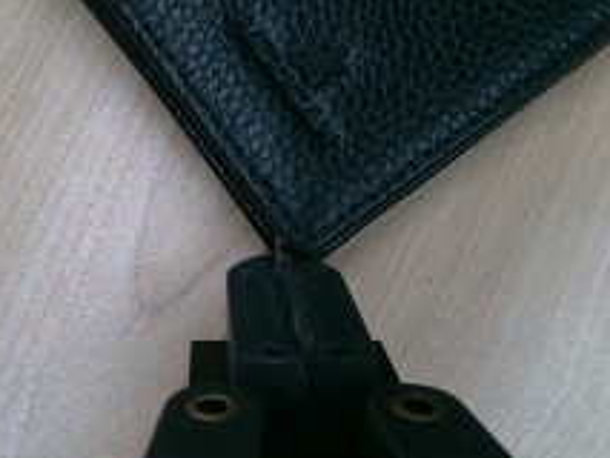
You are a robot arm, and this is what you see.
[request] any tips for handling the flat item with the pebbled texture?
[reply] pinch an edge gently, don't scratch it
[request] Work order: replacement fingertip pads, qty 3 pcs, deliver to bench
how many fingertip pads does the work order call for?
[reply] 3 pcs
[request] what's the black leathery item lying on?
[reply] a light wood-grain surface
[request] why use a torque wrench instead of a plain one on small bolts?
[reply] It lets you tighten to a set torque so you don't strip or snap the bolt.
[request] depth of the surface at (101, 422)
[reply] 4.1 in
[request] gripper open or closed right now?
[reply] It looks closed, with the two fingers together.
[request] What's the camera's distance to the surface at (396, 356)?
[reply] 4.6 in
